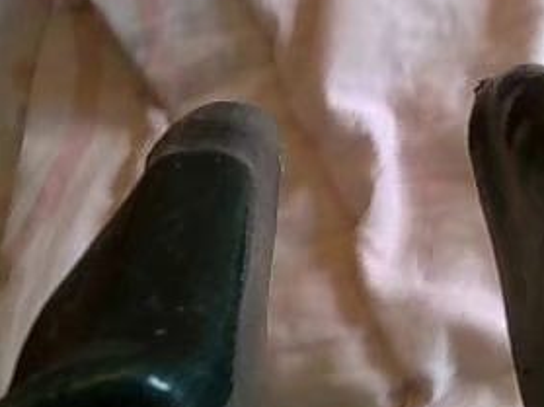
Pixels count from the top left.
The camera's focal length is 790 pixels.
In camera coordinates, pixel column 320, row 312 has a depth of 10.4 in.
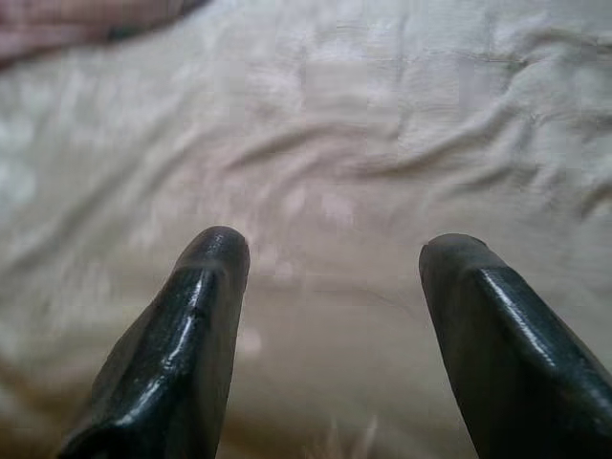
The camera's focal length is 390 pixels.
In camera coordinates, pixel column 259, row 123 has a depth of 17.5 in.
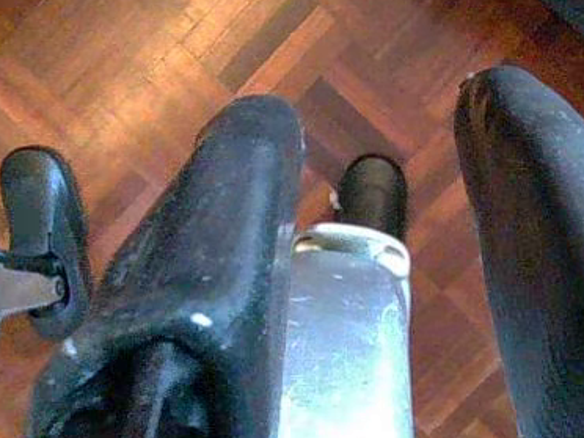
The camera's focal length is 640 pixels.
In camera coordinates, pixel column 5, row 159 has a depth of 26.5 in.
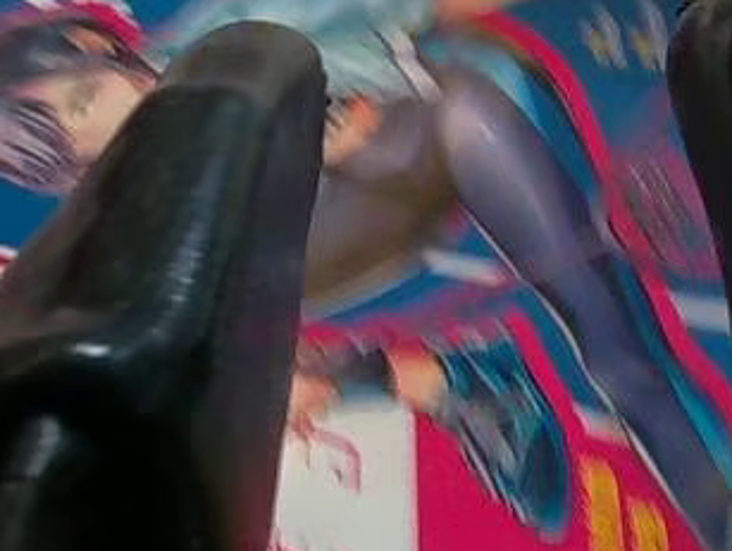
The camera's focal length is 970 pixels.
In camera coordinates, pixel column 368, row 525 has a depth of 7.4 in.
